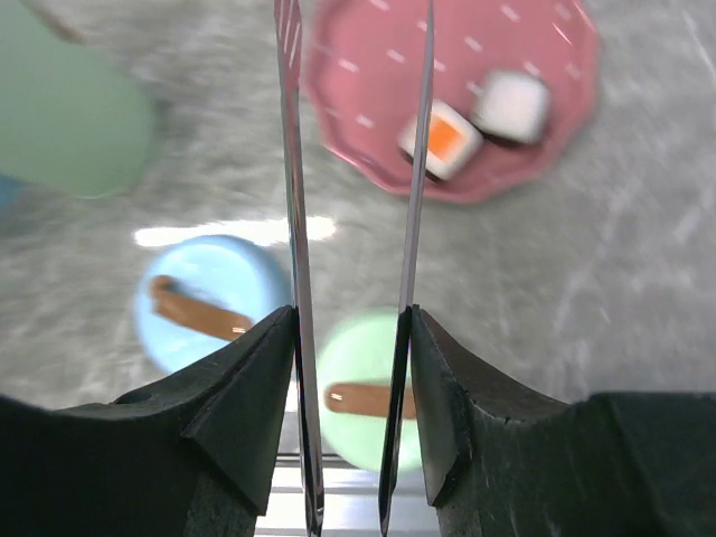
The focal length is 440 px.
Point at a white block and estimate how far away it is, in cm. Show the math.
Location: (510, 111)
Opposite edges: (481, 96), (548, 116)
Apparent span = √((548 - 481)² + (116 - 96)²) = 70 px
Actual span ≈ 4.4 cm
Distance from the camera = focal length × actual span / apparent span = 440 × 4.4 / 70 = 27.7 cm
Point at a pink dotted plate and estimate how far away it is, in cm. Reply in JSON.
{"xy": [369, 41], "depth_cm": 31.8}
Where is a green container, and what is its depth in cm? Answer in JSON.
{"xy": [75, 116], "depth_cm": 26.4}
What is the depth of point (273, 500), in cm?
30.5
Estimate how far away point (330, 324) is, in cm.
31.7
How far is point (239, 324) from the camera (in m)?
0.297
